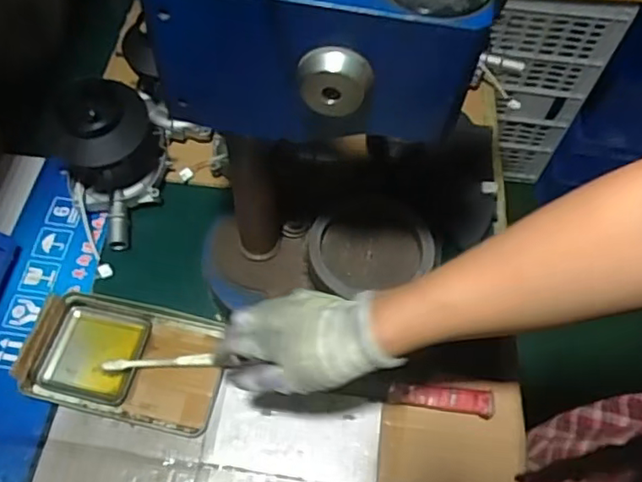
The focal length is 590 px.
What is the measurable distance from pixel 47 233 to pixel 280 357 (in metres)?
0.37

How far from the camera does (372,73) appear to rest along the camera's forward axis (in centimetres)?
35.5

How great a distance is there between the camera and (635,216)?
1.141 ft

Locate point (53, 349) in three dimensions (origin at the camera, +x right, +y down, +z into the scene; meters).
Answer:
(-0.276, 0.112, 0.597)

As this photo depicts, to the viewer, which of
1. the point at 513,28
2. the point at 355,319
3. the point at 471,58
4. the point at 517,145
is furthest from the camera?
the point at 517,145

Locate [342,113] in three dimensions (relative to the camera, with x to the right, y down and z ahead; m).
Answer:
(0.013, -0.079, 0.369)

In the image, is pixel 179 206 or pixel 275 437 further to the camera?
pixel 179 206

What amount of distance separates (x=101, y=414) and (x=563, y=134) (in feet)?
4.13

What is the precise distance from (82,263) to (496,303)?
1.534 feet

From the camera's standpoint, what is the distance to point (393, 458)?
570 mm

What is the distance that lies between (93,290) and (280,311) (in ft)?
0.91

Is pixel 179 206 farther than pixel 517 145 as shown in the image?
No

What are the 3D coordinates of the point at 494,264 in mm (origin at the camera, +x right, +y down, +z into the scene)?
(116, 16, 400)

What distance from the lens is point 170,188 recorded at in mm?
722

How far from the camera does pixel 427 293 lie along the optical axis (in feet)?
1.38

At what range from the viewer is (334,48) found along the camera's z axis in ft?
1.12

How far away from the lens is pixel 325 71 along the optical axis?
0.35 meters

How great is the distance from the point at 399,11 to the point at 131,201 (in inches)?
18.10

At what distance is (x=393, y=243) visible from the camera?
0.62m

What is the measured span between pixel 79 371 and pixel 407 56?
0.46 metres

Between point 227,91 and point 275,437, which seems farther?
point 275,437

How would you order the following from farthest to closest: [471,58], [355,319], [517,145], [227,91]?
[517,145], [355,319], [227,91], [471,58]

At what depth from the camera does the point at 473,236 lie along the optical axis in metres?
0.68
